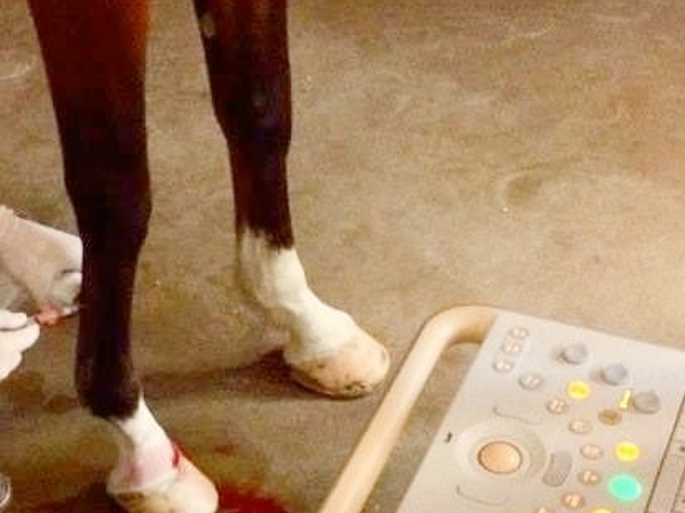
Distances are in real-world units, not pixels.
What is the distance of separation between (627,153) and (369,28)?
0.50 metres

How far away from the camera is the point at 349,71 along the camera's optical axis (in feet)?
6.76

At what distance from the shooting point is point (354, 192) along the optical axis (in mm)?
1815

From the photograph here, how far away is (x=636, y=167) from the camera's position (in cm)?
187

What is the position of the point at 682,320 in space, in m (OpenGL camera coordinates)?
(0.41, -0.08, -1.62)

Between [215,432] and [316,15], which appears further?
[316,15]

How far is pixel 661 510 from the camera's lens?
0.76 m

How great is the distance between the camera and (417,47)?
83.4 inches

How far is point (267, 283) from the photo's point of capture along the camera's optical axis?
58.3 inches

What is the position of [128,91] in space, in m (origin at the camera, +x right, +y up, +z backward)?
(-0.18, 0.14, -1.12)

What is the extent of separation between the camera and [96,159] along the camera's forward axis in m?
1.17

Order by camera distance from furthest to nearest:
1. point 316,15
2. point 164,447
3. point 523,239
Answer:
1. point 316,15
2. point 523,239
3. point 164,447

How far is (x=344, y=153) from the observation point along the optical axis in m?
1.89

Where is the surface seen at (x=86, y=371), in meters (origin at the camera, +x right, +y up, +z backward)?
(-0.26, -0.12, -1.31)

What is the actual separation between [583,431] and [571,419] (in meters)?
0.01

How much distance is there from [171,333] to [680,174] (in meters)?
0.76

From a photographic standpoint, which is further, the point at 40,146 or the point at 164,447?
the point at 40,146

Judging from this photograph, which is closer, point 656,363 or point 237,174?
point 656,363

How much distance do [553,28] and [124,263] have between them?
3.66 feet

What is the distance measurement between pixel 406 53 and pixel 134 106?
1020 millimetres

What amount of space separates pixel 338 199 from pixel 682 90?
590mm

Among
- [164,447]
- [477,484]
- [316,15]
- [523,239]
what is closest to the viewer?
[477,484]

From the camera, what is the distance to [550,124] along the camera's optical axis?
195 cm
